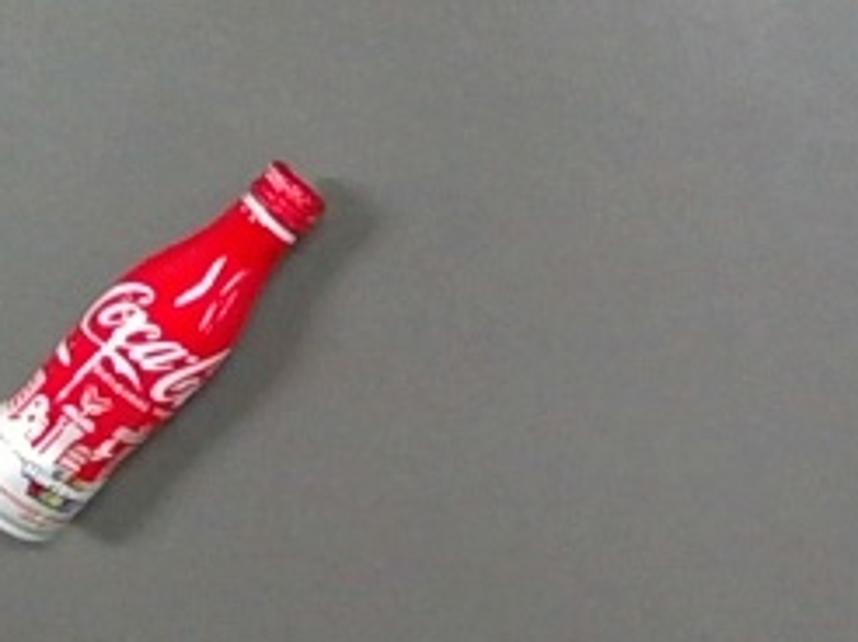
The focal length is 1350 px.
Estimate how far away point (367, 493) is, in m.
0.591
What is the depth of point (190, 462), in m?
0.589
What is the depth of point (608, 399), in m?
0.584
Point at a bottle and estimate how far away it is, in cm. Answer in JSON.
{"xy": [155, 336], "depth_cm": 52.5}
